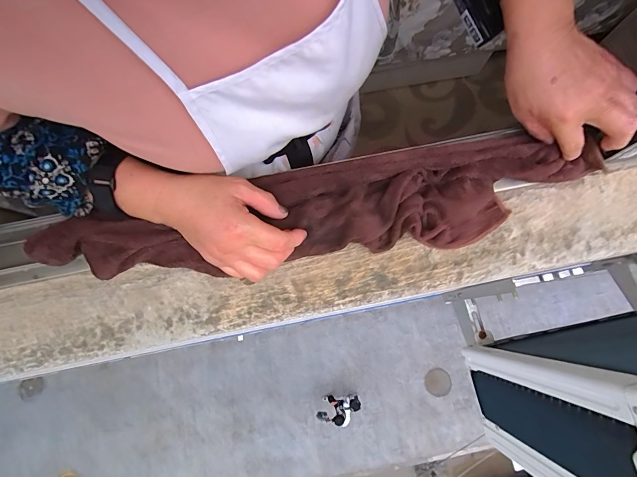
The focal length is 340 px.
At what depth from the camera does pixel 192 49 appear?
209mm

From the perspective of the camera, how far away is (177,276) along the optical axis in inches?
15.38

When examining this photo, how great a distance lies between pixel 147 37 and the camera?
7.61 inches

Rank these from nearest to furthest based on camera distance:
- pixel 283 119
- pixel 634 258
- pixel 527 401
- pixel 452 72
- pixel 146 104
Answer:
pixel 146 104 < pixel 283 119 < pixel 527 401 < pixel 634 258 < pixel 452 72

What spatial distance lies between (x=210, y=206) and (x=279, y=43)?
0.514 feet

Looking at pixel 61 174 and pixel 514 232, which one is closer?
pixel 61 174

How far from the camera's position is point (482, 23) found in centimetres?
35.5

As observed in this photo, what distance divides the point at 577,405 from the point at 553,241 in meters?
0.318

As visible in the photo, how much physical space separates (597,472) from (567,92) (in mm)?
694

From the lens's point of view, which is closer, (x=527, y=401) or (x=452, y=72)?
(x=527, y=401)

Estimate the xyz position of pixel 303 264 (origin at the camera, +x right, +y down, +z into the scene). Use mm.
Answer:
(-18, 31, 391)

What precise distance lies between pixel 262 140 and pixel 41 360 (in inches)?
13.96

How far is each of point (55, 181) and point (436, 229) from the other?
1.256 feet

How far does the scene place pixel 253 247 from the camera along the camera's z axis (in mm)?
331

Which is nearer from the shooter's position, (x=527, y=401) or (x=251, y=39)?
(x=251, y=39)

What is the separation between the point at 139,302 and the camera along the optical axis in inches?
15.25

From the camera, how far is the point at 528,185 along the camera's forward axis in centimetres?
39.8

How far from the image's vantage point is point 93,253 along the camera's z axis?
360 millimetres

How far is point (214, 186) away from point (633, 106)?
40.7 cm

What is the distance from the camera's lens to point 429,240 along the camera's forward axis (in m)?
0.383

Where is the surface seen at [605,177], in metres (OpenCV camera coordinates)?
(0.341, -0.073, 0.398)

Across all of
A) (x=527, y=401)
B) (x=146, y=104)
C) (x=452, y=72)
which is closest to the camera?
(x=146, y=104)

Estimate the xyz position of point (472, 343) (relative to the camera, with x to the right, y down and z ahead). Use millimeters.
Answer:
(424, 291, 925)
